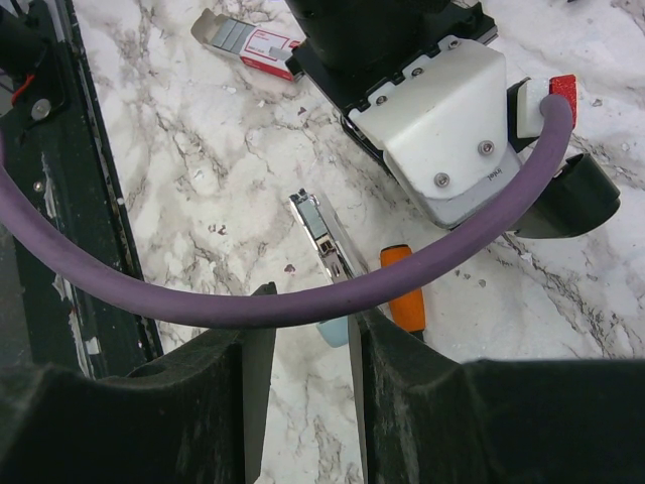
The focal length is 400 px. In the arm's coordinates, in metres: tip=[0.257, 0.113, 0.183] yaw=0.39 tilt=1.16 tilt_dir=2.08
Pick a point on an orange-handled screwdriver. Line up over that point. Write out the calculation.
Orange-handled screwdriver: at (408, 308)
Spot straight below the gripper: (377, 327)
Gap right in the picture ≈ 0.026 m
Gap up in the picture ≈ 0.012 m
Picture right, in the arm's axes = (cos(yaw), sin(yaw)) = (cos(0.39), sin(0.39)) = (0.925, 0.380)
Picture up, in the arm's axes = (-sin(yaw), cos(yaw)) = (-0.380, 0.925)
Move = gap right * picture right + gap up * picture up = 0.026 * (0.925, 0.380) + 0.012 * (-0.380, 0.925) = (0.019, 0.021) m
Target = tip + move = (0.257, 0.113) + (0.019, 0.021) = (0.276, 0.134) m
Distance to move = sqrt(0.019^2 + 0.021^2) = 0.028 m
Lined up to begin with (within 0.02 m)? 0.028 >= 0.02, so no
